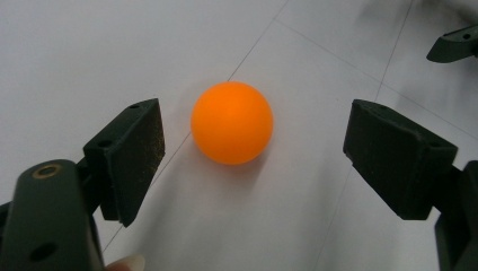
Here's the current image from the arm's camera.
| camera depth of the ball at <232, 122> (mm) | 103 |
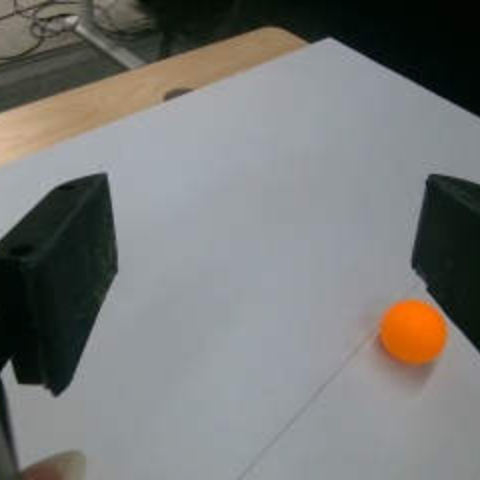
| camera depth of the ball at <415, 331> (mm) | 264 |
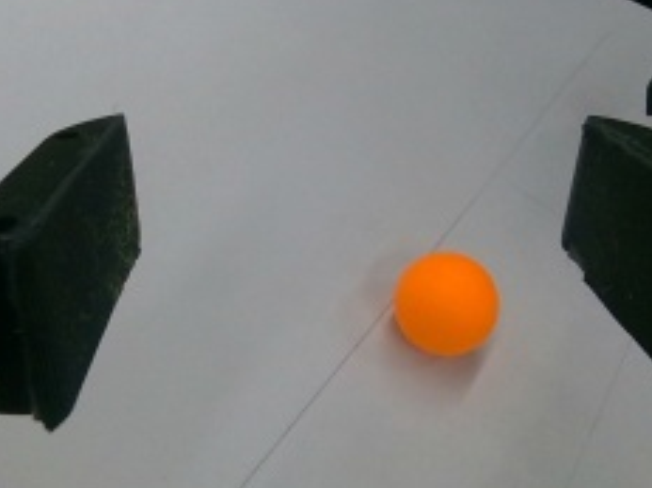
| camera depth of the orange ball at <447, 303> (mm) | 224 |
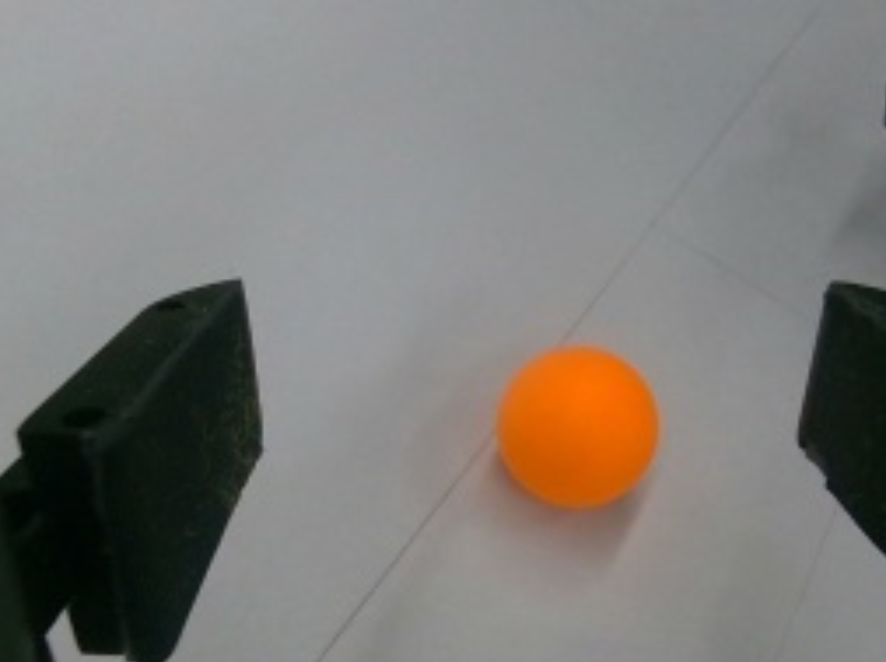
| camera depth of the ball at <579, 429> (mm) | 174 |
